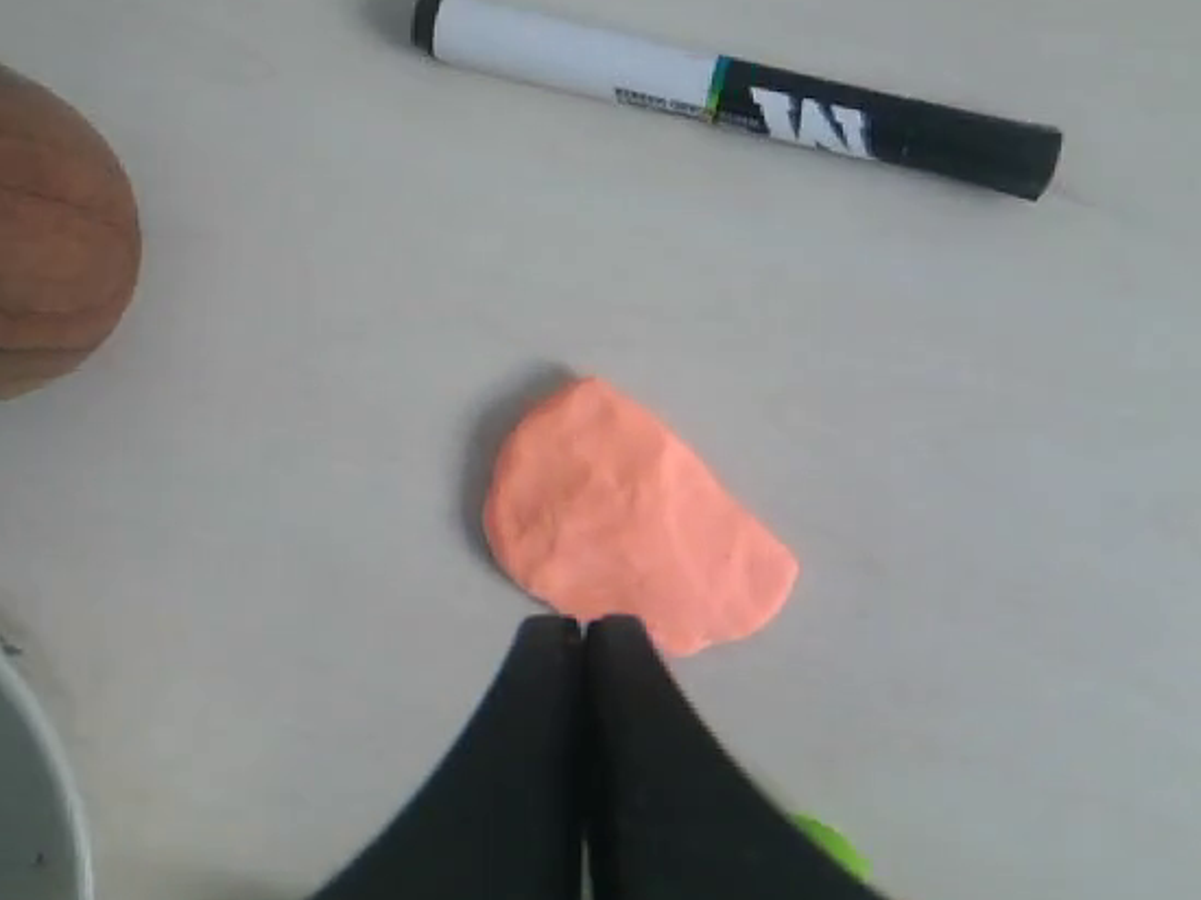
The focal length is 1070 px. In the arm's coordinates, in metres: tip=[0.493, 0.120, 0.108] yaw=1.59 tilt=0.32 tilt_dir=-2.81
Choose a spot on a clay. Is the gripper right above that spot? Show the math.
Clay: at (608, 520)
Spot straight below the gripper: (624, 522)
Error right in the image ≈ -0.004 m
Error up in the image ≈ 0.000 m
Image right, in the arm's axes = (cos(yaw), sin(yaw)) = (cos(1.59), sin(1.59)) = (-0.019, 1.000)
Image up, in the arm's axes = (-sin(yaw), cos(yaw)) = (-1.000, -0.019)
Move = error right × image right + error up × image up = -0.004 × (-0.019, 1.000) + 0.000 × (-1.000, -0.019) = (0.000, -0.004) m
Goal = tip + move = (0.493, 0.120) + (0.000, -0.004) = (0.493, 0.116) m
Length of the move = √(0.000² + (-0.004)²) = 0.004 m
Lined up (within 0.02 m)? 0.004 < 0.02, so yes
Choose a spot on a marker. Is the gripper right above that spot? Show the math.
Marker: at (1005, 156)
Spot straight below the gripper: (624, 522)
Error right in the image ≈ 0.081 m
Error up in the image ≈ 0.081 m
Image right, in the arm's axes = (cos(yaw), sin(yaw)) = (cos(1.59), sin(1.59)) = (-0.019, 1.000)
Image up, in the arm's axes = (-sin(yaw), cos(yaw)) = (-1.000, -0.019)
Move = error right × image right + error up × image up = 0.081 × (-0.019, 1.000) + 0.081 × (-1.000, -0.019) = (-0.083, 0.079) m
Goal = tip + move = (0.493, 0.120) + (-0.083, 0.079) = (0.410, 0.199) m
Length of the move = √((-0.083)² + 0.079²) = 0.115 m
Lined up (within 0.02 m)? 0.115 ≥ 0.02, so no
